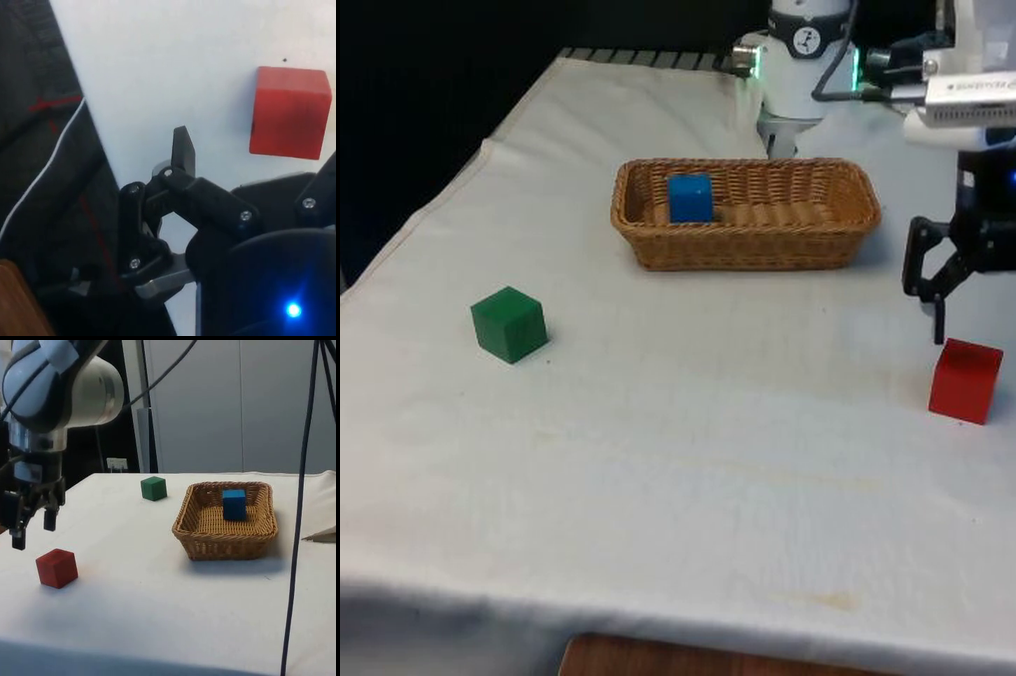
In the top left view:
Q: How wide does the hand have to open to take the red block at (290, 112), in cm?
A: 4.8 centimeters
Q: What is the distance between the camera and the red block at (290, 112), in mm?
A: 282 millimeters
